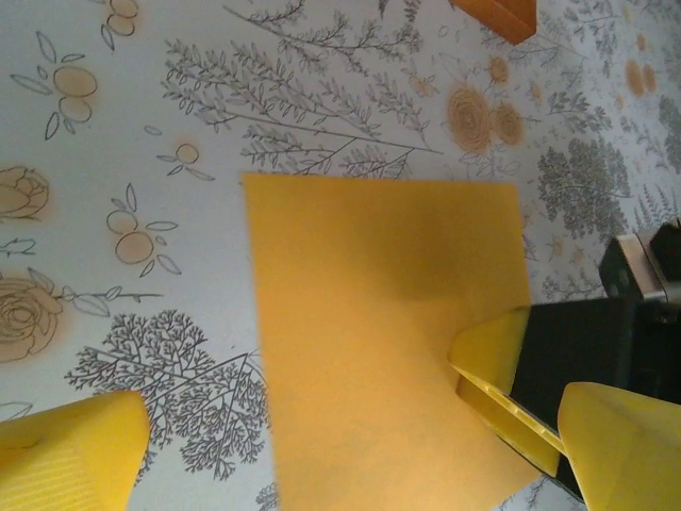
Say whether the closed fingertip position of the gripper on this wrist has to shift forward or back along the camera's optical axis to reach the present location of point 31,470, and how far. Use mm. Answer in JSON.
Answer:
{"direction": "back", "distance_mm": 31}

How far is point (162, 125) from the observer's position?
16.0 cm

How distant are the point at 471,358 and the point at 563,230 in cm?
19.9

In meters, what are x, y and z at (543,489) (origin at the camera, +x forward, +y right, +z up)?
(0.272, 0.132, -0.155)

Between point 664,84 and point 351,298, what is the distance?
1.634 feet

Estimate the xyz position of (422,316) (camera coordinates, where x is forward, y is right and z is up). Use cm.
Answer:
(22.6, 4.3, -3.3)

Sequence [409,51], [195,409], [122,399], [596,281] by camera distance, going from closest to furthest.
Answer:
[122,399]
[195,409]
[409,51]
[596,281]

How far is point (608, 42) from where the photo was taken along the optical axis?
1.294 ft

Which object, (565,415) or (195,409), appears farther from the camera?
(195,409)

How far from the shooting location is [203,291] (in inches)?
6.41

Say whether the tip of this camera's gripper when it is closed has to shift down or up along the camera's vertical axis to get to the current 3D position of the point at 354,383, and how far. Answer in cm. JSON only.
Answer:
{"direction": "down", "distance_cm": 2.7}

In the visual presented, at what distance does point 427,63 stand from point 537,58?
0.425ft

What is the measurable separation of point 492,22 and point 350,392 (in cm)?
26.0

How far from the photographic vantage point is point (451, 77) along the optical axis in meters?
0.260

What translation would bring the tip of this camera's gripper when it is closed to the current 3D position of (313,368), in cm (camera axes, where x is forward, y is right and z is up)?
(9.3, -1.6, -1.6)

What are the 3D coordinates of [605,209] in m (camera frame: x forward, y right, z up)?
(0.359, 0.229, 0.041)

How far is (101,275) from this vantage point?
144 millimetres

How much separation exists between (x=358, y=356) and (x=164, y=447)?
9.1cm

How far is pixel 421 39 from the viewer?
0.248m

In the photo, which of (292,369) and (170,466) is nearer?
(170,466)

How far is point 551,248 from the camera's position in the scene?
305 millimetres

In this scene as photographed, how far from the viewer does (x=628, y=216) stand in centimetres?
38.3

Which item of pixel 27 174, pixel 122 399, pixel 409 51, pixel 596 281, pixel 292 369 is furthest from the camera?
pixel 596 281

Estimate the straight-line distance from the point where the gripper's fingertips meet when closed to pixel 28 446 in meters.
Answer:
0.061

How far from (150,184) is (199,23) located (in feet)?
0.240

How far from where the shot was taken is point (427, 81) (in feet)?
0.809
